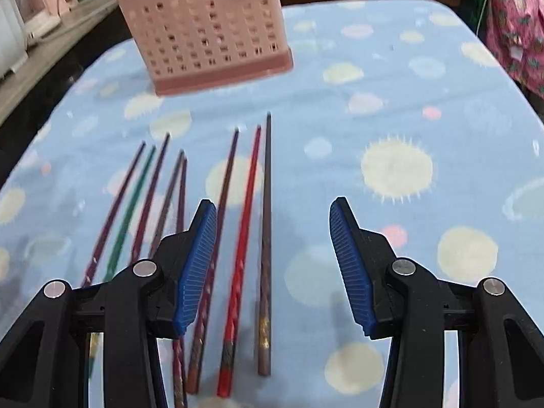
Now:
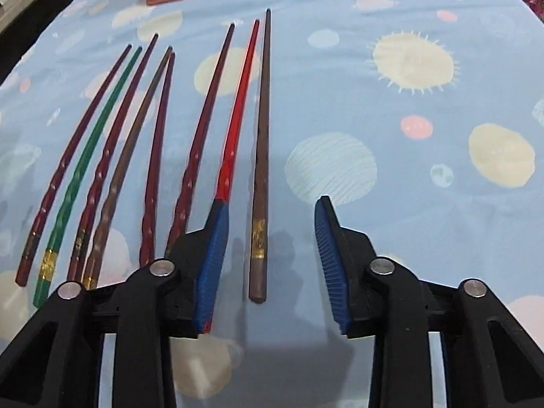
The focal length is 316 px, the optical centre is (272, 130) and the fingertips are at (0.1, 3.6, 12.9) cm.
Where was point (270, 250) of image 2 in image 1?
[273, 341]
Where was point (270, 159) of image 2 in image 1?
[273, 269]
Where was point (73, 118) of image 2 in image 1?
[99, 213]
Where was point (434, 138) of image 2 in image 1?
[407, 246]
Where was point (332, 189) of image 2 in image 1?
[323, 293]
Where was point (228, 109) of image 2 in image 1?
[237, 220]
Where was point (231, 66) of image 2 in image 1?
[238, 176]
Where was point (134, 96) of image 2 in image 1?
[154, 200]
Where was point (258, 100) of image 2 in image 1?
[262, 214]
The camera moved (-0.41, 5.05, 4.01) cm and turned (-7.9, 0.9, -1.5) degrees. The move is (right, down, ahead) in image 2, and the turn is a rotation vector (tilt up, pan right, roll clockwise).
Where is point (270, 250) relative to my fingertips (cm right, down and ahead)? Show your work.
Same point in image 1: (273, 341)
Lens distortion: too large to triangulate
Depth: about 14.3 cm
Right of the camera: about -0.1 cm
Down from the camera: about 5.7 cm
Offset = (right, down, depth) - fingertips = (-0.1, 5.7, 14.3) - (0.1, 3.6, 12.9) = (-0.2, 2.1, 1.4) cm
Would closing now pinch that exact spot? no
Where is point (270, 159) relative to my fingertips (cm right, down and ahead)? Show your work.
Same point in image 1: (273, 269)
Lens distortion: too large to triangulate
Depth: about 17.6 cm
Right of the camera = (x - centre x) * depth / focal length = (270 - 272) * 17.6 / 316 = -0.1 cm
Down from the camera = (y - centre y) * depth / focal length = (159 - 130) * 17.6 / 316 = 1.6 cm
Offset = (right, down, depth) - fingertips = (-0.1, 1.6, 17.6) - (0.1, 3.6, 12.9) = (-0.2, -2.0, 4.7) cm
Would closing now pinch that exact spot? no
